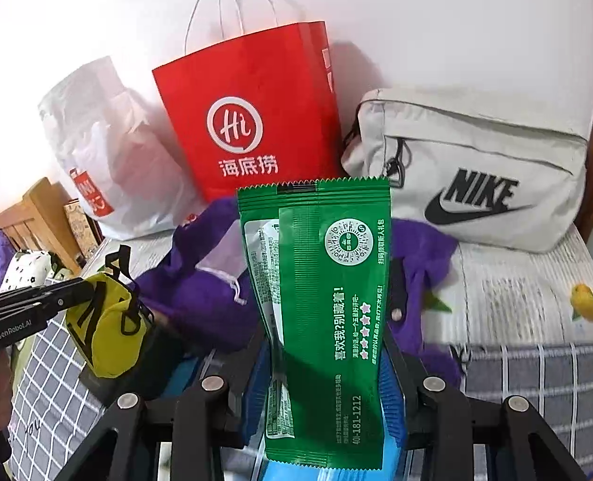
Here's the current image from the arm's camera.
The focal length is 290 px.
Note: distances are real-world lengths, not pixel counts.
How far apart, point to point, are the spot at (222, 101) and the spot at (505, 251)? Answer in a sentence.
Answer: Measured point to point, the spot at (222, 101) and the spot at (505, 251) are 17in apart.
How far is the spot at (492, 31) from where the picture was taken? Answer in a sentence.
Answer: From the look of it, the spot at (492, 31) is 11in from the camera.
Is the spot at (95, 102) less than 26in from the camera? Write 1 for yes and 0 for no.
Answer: 1
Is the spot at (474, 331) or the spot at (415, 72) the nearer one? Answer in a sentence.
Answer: Of the spot at (474, 331) and the spot at (415, 72), the shallower in depth is the spot at (474, 331).
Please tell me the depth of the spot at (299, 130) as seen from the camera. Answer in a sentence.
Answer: Measured from the camera, the spot at (299, 130) is 14in away.
